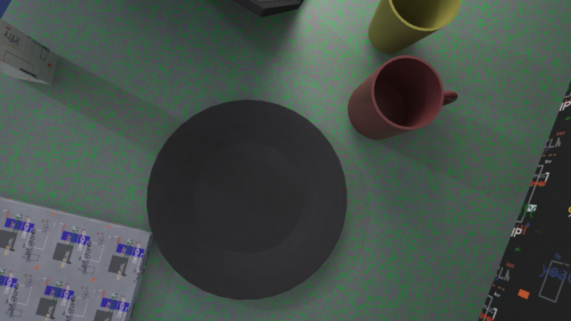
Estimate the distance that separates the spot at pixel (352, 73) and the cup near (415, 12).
4.4 inches
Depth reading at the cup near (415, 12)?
17.7 inches
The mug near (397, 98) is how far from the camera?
18.4 inches
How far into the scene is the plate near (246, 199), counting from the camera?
17.3 inches
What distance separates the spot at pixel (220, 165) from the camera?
17.3 inches
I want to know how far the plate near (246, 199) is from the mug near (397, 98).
9.8 inches
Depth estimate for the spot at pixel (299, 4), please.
17.6 inches
